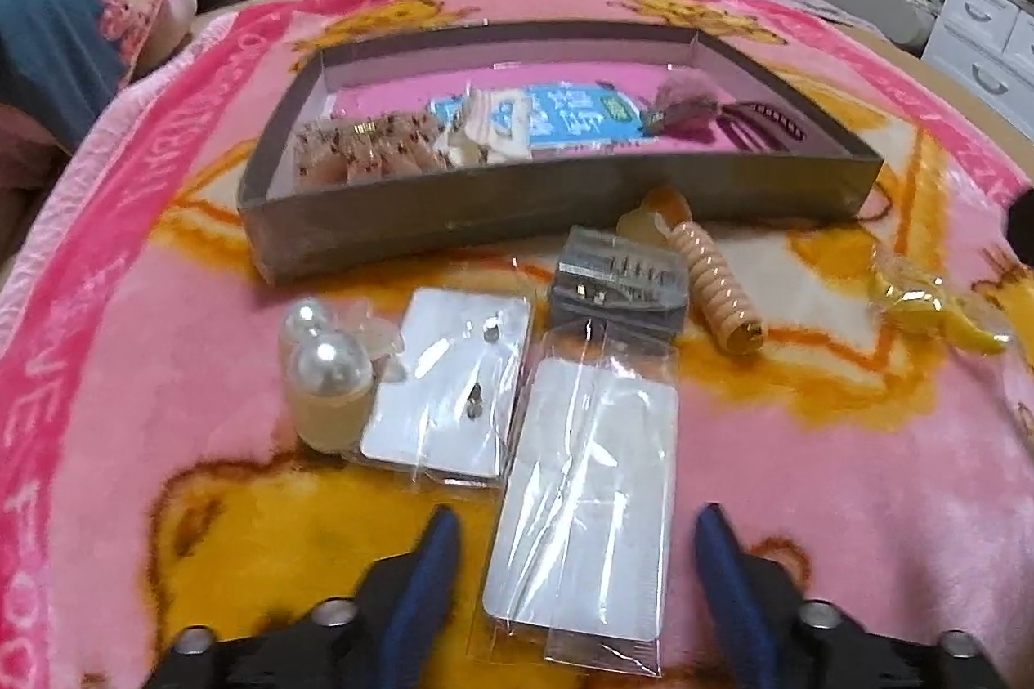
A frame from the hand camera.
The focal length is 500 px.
[request] 0.09 metres wide hole, the dark clip packet pass or not
[reply] yes
[request] In terms of depth, which comes first from the camera: the pink bear blanket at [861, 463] or the pearl ornament?
[reply] the pearl ornament
[request] Say which is more distant from the camera: the earring card or the grey tray.
[reply] the grey tray
